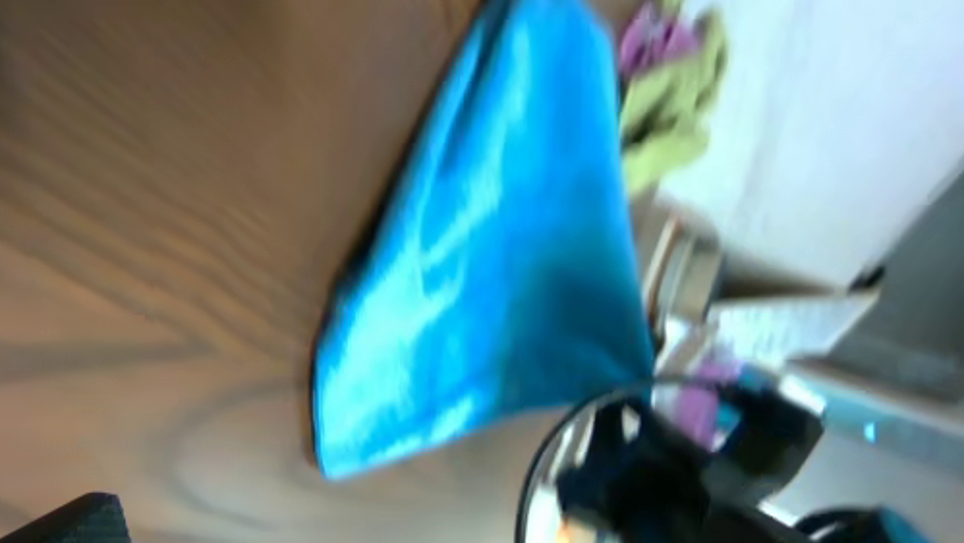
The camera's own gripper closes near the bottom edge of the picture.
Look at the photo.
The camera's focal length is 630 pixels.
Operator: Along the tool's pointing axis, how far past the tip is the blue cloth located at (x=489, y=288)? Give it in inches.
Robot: 11 in
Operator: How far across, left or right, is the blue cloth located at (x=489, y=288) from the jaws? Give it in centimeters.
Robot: right 5 cm
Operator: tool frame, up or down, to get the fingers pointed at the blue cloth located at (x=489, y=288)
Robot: down
